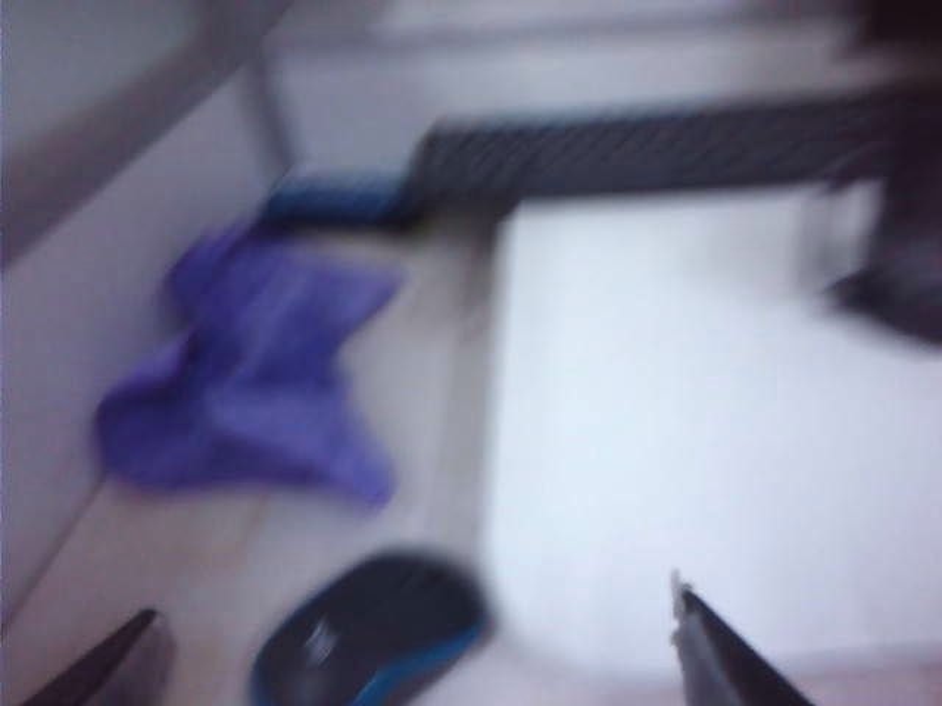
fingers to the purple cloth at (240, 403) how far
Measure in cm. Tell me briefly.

27.8 centimeters, roughly.

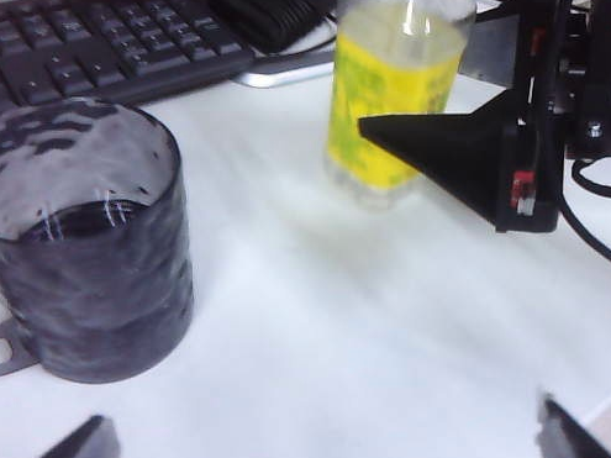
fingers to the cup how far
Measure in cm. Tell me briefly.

12.3 centimeters, roughly.

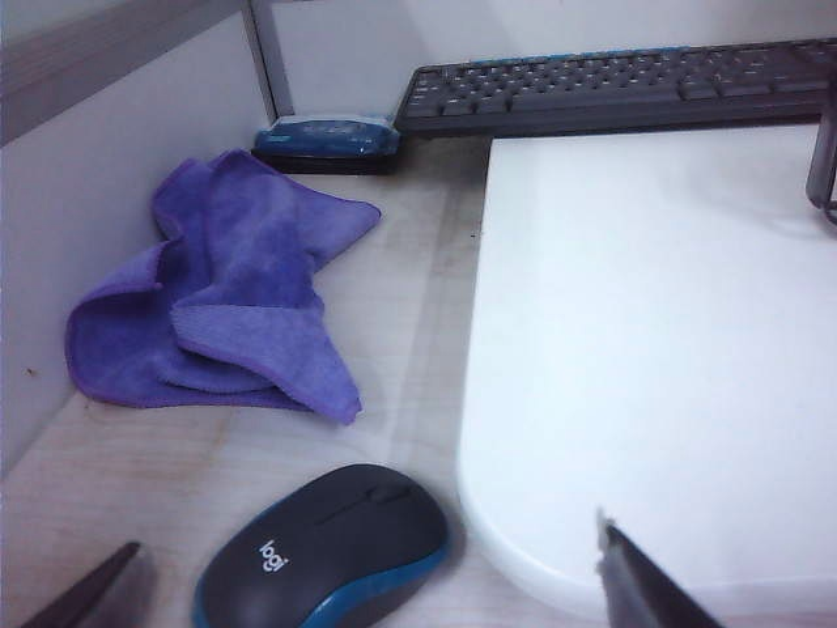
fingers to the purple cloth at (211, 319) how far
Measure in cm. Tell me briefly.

23.2 centimeters, roughly.

